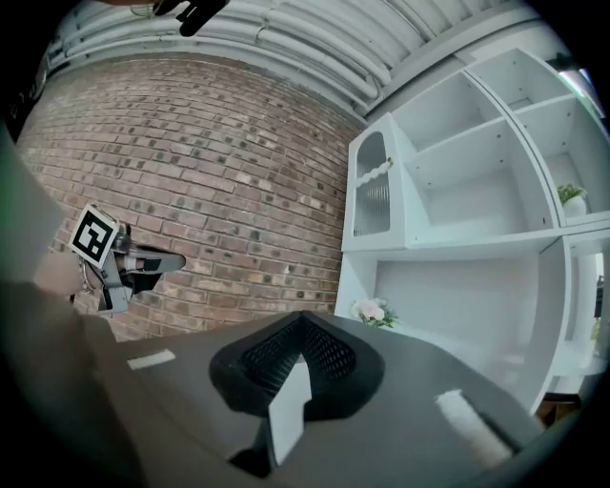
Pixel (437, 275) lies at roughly 49.2 cm from the camera.
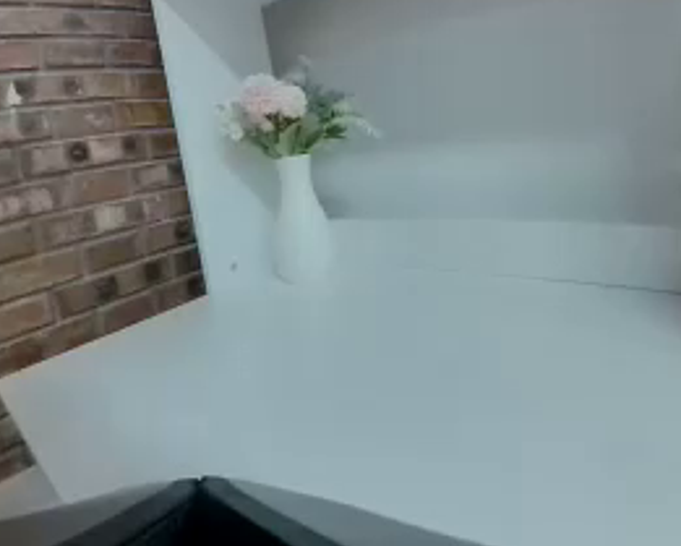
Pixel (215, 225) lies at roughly 61.7 cm from the camera.
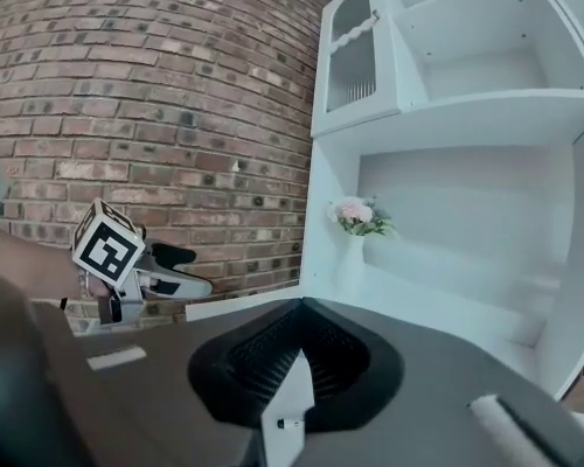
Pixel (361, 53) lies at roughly 31.2 cm from the camera.
